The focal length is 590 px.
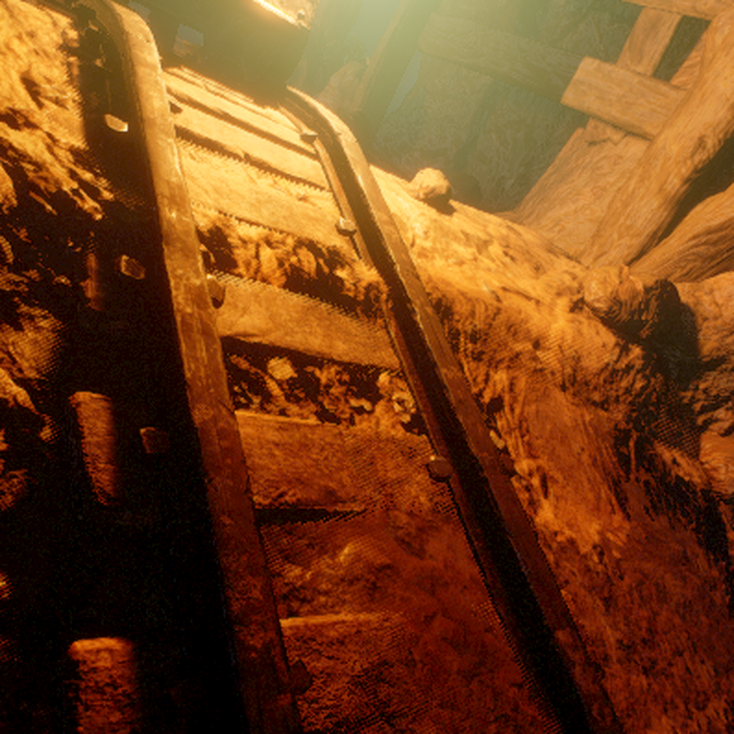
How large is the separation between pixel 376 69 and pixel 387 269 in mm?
3428

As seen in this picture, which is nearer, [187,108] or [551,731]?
[551,731]

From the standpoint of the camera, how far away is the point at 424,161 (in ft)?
18.7

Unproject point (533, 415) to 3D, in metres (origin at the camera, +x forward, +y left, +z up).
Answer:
(2.00, -0.54, -0.17)

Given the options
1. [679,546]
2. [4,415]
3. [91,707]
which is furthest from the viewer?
[679,546]

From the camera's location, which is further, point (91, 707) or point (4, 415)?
point (4, 415)

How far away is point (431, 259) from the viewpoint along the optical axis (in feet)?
7.24

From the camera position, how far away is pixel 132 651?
76cm

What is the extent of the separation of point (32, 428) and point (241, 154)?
1146mm

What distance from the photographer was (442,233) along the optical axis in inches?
94.8

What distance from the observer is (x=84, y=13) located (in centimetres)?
186

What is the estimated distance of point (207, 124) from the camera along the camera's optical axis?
1806 mm

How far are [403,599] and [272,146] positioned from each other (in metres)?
1.48

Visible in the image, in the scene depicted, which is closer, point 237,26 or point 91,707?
point 91,707

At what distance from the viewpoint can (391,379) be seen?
1559 mm

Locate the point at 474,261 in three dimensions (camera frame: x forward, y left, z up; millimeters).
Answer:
(2442, -410, 398)

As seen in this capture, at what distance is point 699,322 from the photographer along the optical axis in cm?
271

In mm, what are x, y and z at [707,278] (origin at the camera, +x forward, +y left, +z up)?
(2745, -1444, 358)

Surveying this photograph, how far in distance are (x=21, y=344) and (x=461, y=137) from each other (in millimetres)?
4965

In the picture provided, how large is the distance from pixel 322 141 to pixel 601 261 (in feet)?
5.10

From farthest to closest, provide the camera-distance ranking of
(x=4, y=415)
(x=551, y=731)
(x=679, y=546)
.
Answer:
(x=679, y=546), (x=551, y=731), (x=4, y=415)

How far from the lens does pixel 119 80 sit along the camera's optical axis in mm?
1635

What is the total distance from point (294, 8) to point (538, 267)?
140cm
